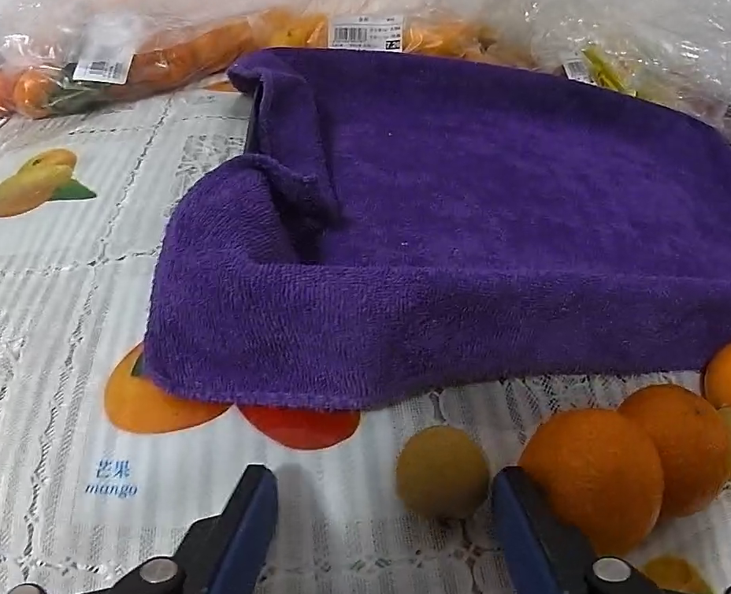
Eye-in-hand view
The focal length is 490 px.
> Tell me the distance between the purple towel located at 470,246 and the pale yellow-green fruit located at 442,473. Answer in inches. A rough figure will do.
4 inches.
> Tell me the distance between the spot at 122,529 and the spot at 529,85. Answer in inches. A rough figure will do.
13 inches.
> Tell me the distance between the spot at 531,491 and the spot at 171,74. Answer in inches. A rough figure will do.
13 inches.
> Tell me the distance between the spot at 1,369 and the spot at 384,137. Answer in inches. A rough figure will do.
8 inches.
